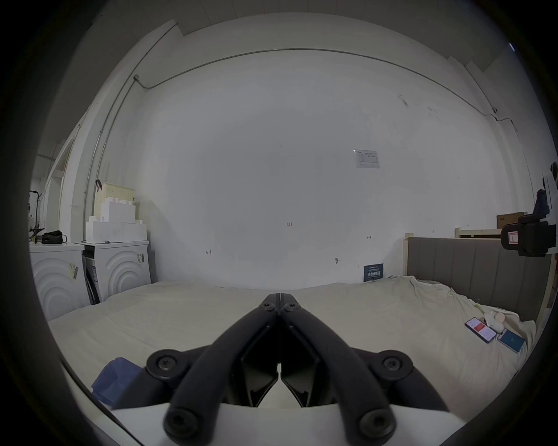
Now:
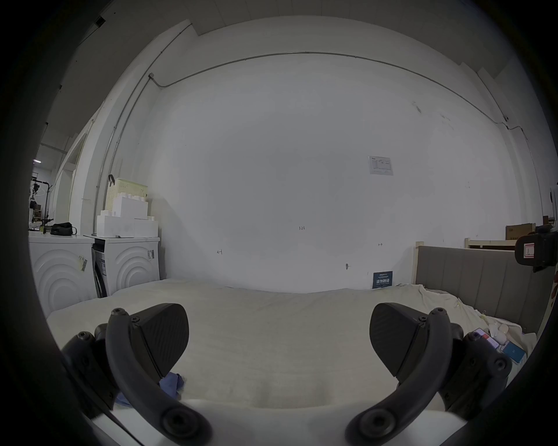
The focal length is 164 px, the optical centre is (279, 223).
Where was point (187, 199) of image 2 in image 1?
[174, 201]
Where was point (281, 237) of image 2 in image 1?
[269, 235]
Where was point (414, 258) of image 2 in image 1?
[404, 250]
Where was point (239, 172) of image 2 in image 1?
[224, 171]
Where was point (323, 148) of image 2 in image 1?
[308, 143]
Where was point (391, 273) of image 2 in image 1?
[381, 265]
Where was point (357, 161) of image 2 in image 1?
[343, 155]
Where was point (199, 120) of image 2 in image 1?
[184, 120]
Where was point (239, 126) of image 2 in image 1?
[223, 124]
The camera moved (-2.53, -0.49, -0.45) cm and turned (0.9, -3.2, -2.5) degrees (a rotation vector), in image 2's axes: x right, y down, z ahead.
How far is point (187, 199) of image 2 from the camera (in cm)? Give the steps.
Same point in image 1: (174, 201)
Lens distortion: too large to triangulate
Estimated depth: about 132.9 cm
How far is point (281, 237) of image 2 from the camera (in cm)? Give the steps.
Same point in image 1: (269, 235)
Lens distortion: small
With the camera's turn undone = (269, 235) rotated by (-0.9, 3.2, 2.5) degrees = (278, 237)
Disparity in x = 278 - 281 = -3 px, too small to triangulate
Estimated depth: about 119.9 cm
